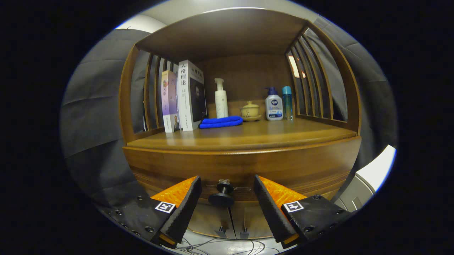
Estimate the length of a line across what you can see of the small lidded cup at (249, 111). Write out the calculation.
True size ≈ 6.9 cm
Edges: (240, 113), (259, 110)
Size in pixels = sqrt((259 - 240)^2 + (113 - 110)^2) = 19 px
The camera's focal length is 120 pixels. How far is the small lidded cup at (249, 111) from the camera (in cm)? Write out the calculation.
Distance from the camera = focal length * true size / size in pixels = 120 * 6.9 / 19 = 43.6 cm
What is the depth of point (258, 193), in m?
0.12
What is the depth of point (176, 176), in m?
0.18
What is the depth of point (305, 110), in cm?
36.5
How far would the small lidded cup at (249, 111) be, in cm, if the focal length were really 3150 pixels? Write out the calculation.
Distance from the camera = focal length * true size / size in pixels = 3150 * 6.9 / 19 = 1143.9 cm
